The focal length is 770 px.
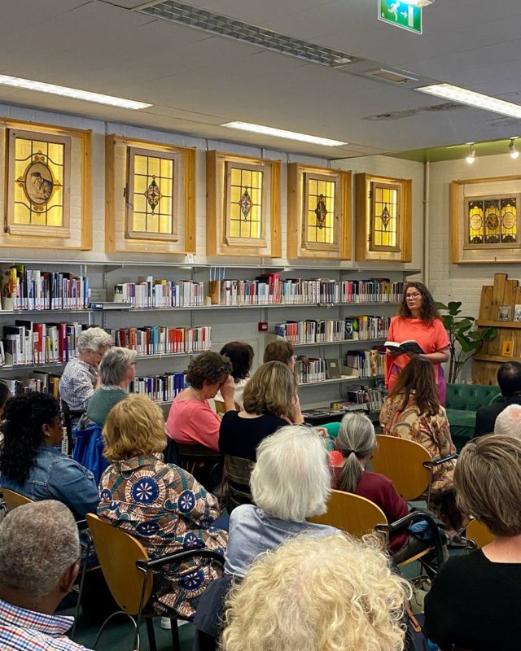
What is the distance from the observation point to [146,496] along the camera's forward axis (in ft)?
10.9

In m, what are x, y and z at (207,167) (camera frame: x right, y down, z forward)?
(-0.57, -1.70, 8.27)

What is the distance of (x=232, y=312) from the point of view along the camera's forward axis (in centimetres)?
871

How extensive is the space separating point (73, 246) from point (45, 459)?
3722mm

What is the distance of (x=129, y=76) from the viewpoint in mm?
5672

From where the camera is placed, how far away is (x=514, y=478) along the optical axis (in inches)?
94.7

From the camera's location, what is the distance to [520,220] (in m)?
10.1

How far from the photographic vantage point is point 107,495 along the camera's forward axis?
3.36 metres

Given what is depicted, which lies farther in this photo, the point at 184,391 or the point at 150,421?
the point at 184,391

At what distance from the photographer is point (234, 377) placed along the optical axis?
230 inches

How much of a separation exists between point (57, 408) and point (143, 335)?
12.3 feet

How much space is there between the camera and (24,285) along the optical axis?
6578 millimetres

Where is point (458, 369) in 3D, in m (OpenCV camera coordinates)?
(2.72, 0.60, 10.58)

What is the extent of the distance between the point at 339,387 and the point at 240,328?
6.29ft

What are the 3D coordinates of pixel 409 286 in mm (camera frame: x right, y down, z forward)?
(1336, -353, 6887)

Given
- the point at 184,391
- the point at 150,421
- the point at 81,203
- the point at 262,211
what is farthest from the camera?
the point at 262,211

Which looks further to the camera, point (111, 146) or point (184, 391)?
point (111, 146)

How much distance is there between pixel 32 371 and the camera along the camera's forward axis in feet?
22.8

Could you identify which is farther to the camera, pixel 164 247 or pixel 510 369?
pixel 164 247

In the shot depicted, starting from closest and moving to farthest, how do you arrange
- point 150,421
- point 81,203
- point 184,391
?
point 150,421, point 184,391, point 81,203

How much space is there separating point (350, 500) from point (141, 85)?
3821 mm

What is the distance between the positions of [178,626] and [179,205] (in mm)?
4796

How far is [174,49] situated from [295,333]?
4.69 meters
